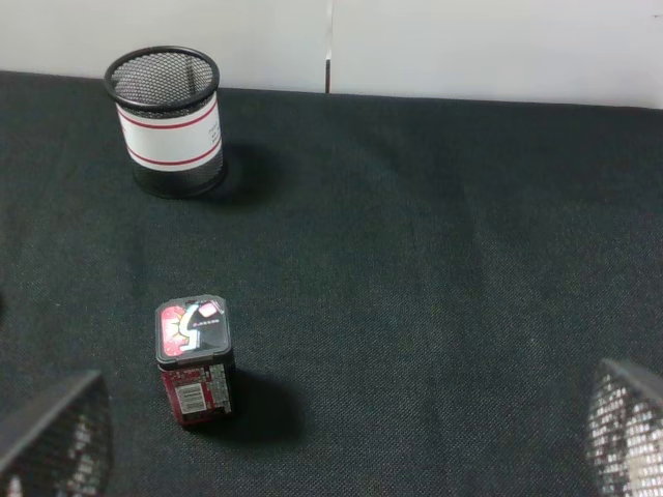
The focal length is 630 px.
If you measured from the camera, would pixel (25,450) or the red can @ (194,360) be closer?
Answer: Pixel (25,450)
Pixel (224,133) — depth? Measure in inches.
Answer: 24.0 in
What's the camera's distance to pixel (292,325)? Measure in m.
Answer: 0.460 m
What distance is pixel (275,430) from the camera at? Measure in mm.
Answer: 404 mm
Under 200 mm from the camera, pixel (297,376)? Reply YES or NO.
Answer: NO
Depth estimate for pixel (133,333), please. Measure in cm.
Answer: 45.0 cm
